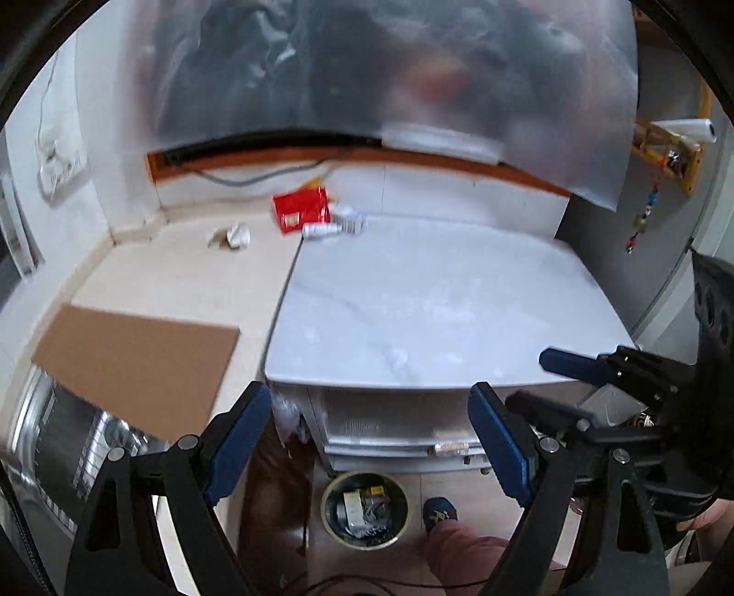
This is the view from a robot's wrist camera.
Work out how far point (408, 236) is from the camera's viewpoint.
Approximately 50.2 cm.
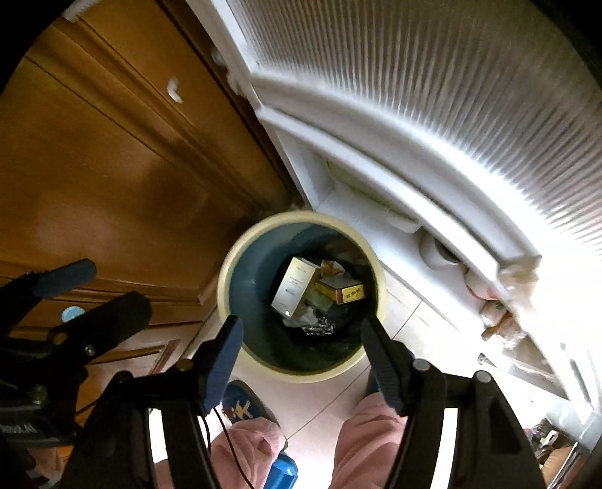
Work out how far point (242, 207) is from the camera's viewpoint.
Approximately 33.6 cm.
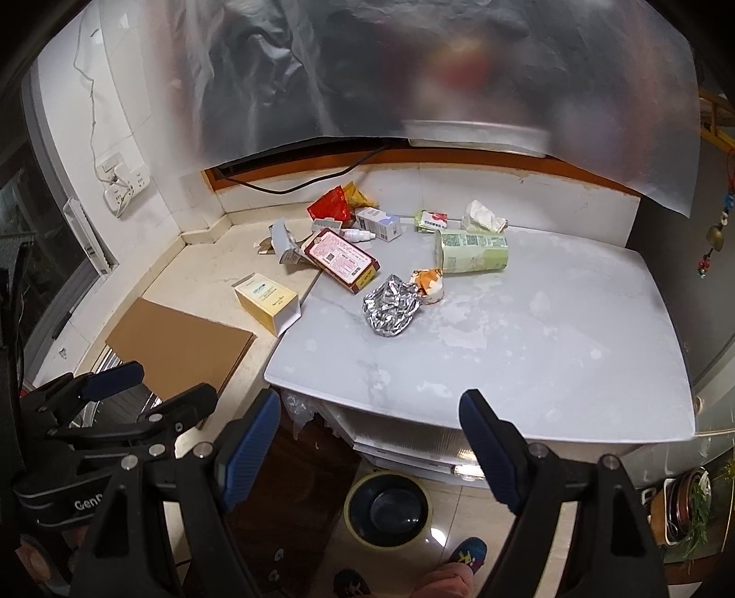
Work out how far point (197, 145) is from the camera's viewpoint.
Approximately 39.5 cm.
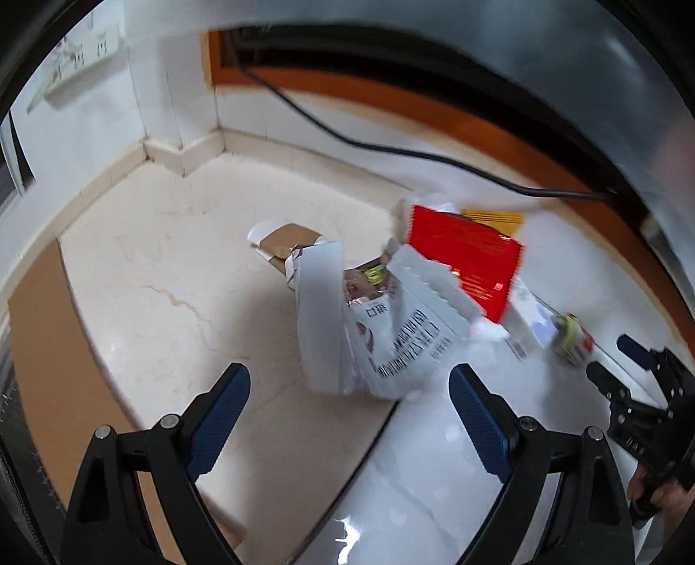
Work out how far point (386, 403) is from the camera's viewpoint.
Approximately 18.5 cm.
